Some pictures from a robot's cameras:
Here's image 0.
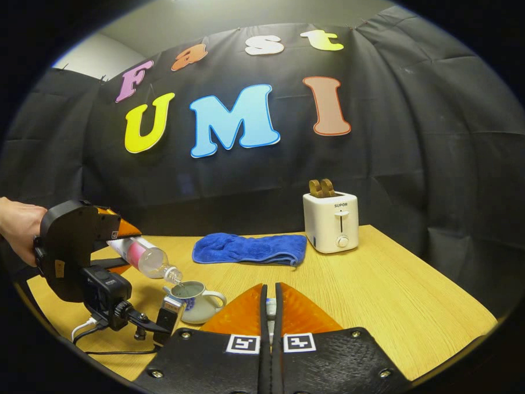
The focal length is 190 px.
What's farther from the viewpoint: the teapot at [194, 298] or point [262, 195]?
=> point [262, 195]
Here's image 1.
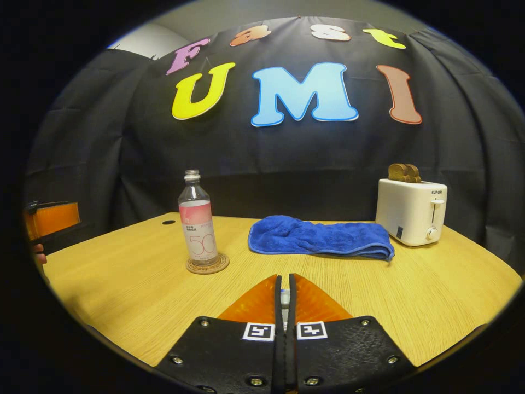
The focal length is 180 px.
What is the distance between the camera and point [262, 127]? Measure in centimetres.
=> 53.7 centimeters
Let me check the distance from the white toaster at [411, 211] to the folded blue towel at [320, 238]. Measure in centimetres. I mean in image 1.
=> 21.3 centimeters
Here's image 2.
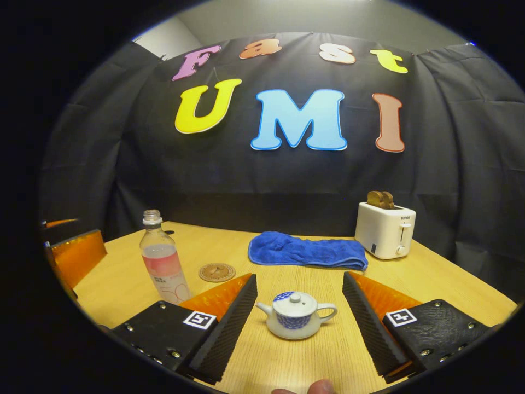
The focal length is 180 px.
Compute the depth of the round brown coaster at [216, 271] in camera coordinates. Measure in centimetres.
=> 37.4 centimeters
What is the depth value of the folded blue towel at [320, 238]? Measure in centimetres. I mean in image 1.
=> 35.2 centimeters
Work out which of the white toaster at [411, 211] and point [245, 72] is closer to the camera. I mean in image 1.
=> the white toaster at [411, 211]
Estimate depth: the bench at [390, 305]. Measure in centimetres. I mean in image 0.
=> 18.0 centimeters
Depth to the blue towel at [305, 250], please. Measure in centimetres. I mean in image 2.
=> 44.3 centimeters
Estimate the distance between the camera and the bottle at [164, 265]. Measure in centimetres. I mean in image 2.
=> 20.3 centimeters
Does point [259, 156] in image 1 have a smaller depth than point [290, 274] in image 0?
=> no
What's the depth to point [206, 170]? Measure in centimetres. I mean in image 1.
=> 62.9 centimeters
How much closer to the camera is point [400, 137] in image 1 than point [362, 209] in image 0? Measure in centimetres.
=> 20.9 centimeters
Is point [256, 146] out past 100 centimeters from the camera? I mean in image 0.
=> no
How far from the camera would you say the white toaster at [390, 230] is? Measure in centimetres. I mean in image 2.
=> 35.2 centimeters
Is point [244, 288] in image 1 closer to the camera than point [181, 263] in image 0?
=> yes
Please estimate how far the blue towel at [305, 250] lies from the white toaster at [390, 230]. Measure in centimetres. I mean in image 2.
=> 23.9 centimeters
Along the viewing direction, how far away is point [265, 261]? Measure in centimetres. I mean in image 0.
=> 42.7 centimeters
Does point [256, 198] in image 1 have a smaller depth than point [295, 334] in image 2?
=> no
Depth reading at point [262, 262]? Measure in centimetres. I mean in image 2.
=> 42.7 centimeters
